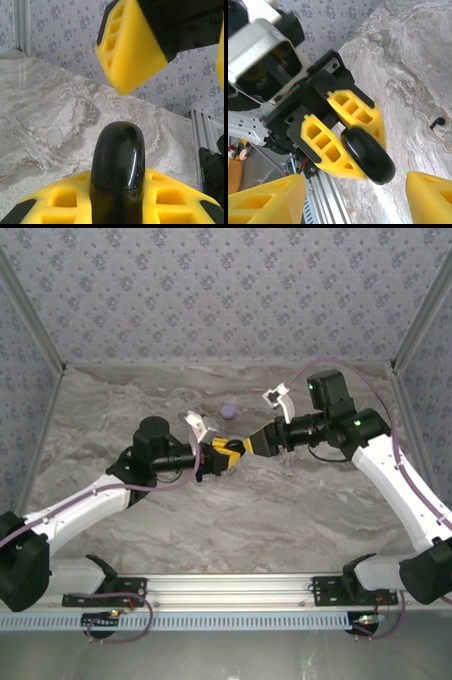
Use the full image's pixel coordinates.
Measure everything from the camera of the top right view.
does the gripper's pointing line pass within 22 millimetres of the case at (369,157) yes
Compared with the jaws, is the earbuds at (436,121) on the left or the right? right
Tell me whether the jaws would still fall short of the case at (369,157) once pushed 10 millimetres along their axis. yes
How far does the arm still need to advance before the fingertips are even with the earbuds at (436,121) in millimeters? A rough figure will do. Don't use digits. two hundred forty-eight millimetres
